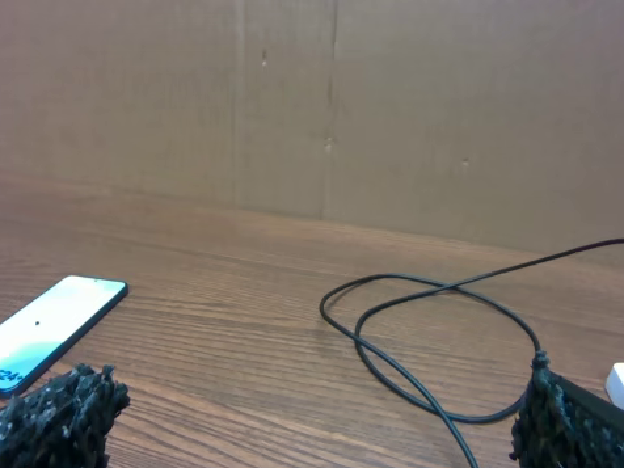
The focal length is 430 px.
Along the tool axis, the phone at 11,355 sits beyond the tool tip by two hundred one millimetres.
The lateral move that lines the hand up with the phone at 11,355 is two hundred fifty-six millimetres to the left.
